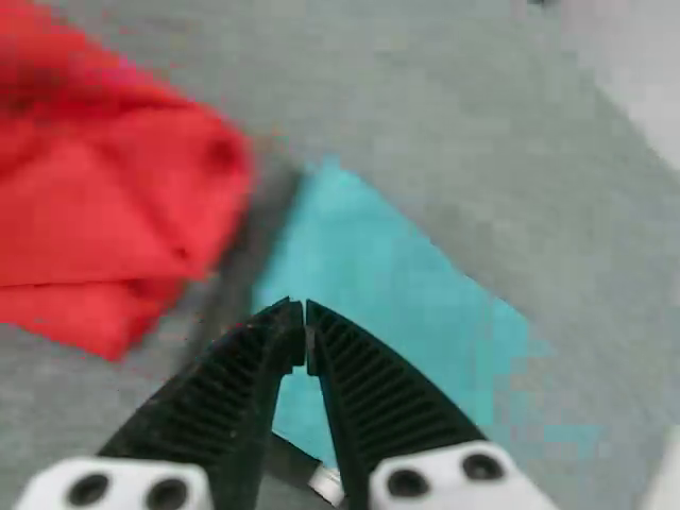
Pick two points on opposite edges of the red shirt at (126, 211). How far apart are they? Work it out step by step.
Actual size: about 14.5 cm
Edges: (126, 60), (126, 352)
Apparent size = 352 - 60 = 292 px
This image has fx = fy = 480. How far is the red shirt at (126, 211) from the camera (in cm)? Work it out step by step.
Distance = focal length * actual size / apparent size = 480 * 14.5 / 292 = 23.8 cm
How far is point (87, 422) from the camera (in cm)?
24.4
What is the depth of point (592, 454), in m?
0.395
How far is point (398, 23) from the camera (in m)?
0.312
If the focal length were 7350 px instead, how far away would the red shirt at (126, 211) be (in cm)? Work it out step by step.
Distance = focal length * actual size / apparent size = 7350 * 14.5 / 292 = 365.0 cm
